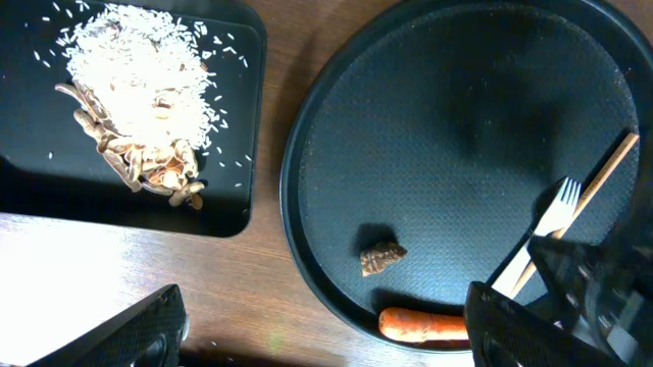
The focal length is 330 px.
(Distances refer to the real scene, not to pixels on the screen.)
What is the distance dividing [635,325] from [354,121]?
0.769 feet

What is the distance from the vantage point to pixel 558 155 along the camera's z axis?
12.48 inches

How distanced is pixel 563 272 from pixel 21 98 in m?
0.46

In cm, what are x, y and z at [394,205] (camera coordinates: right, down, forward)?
(6.6, 2.1, 32.6)

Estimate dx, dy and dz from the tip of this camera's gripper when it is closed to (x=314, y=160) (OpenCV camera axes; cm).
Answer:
(-1.1, -5.6, 21.3)

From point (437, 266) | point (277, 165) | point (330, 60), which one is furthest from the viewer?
point (437, 266)

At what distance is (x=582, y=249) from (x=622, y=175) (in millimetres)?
169

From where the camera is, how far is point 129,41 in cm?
26.7

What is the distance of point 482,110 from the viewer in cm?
30.1

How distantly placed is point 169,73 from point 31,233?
218 mm

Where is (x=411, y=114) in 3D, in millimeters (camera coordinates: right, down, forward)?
(76, -63, 300)

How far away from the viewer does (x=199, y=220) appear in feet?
1.02

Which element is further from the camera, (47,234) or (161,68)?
(47,234)

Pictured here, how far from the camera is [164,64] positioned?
0.27 metres

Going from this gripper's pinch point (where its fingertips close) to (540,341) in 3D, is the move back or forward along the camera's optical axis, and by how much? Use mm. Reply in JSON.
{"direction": "back", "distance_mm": 32}

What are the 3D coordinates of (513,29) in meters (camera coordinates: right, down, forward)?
(0.160, -0.133, 0.281)

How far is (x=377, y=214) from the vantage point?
1.076 ft

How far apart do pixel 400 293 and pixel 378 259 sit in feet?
0.23

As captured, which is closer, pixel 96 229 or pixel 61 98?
pixel 61 98

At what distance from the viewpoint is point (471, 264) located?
35.0 centimetres

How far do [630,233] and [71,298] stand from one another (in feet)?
1.93

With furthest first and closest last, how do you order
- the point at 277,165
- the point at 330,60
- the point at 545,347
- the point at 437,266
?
1. the point at 437,266
2. the point at 277,165
3. the point at 330,60
4. the point at 545,347

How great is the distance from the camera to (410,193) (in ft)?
1.06

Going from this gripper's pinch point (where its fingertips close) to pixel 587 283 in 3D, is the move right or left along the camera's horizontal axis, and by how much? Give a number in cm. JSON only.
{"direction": "right", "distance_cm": 16.9}

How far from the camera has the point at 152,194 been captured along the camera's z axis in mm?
310

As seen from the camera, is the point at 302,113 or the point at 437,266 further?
the point at 437,266

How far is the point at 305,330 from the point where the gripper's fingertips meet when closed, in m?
0.30
